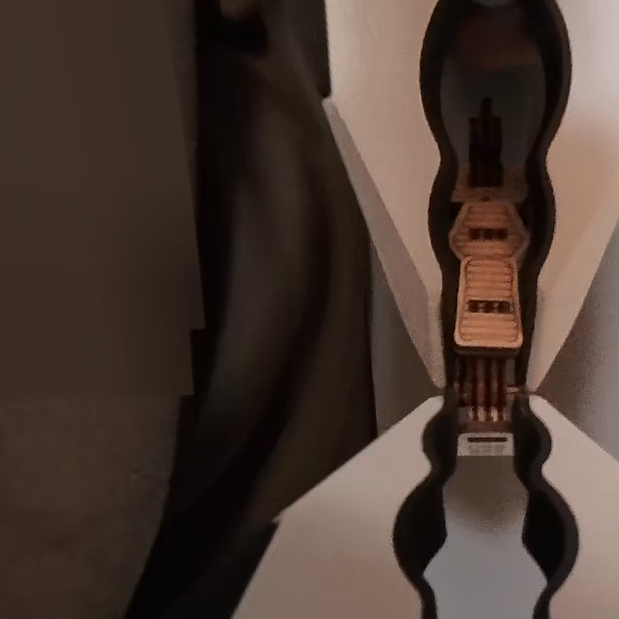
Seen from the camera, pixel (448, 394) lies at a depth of 134 mm.
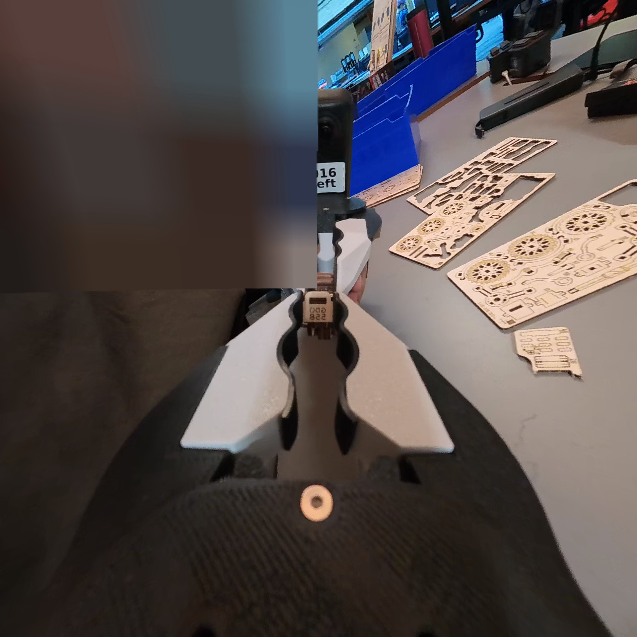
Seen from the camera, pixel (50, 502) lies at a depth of 156 mm.
